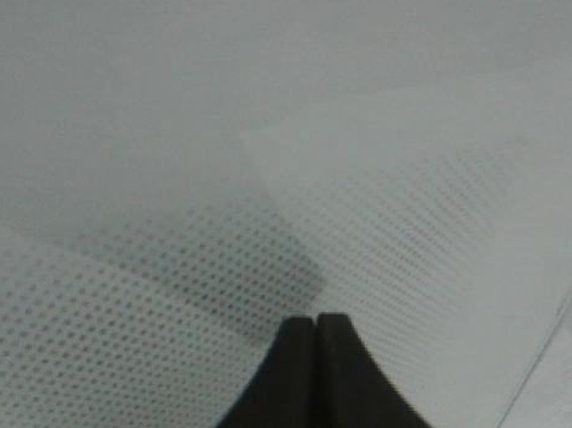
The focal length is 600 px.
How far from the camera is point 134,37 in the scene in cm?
9.1

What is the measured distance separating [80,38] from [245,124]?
30 millimetres

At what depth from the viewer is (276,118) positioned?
10.9 cm

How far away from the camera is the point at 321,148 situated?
0.387 ft

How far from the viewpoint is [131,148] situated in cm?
10.0

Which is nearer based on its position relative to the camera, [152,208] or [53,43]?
[53,43]

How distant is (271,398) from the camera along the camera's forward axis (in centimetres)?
8.7

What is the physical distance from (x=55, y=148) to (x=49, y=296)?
0.028 m

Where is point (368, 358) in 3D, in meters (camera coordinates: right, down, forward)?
(0.013, 0.023, 0.097)

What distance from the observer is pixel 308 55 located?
106 mm

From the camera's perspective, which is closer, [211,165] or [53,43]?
[53,43]

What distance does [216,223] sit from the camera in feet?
0.378

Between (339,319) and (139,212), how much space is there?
42mm

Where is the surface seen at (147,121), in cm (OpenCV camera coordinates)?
(-2.2, -1.5, 9.9)

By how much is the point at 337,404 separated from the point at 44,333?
0.056 meters

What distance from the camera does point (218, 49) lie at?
0.321ft

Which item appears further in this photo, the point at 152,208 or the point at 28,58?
the point at 152,208

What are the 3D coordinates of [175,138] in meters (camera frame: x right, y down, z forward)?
(-0.018, -0.013, 0.102)

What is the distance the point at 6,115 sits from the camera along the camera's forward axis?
0.089 m
